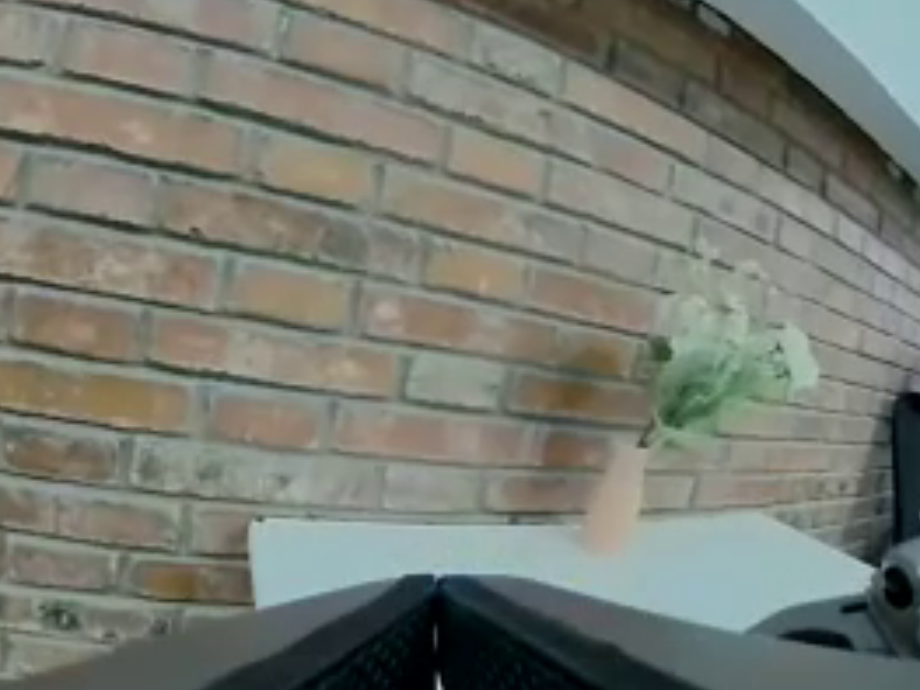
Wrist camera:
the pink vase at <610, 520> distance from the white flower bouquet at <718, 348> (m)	0.219
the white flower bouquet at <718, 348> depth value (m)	0.502
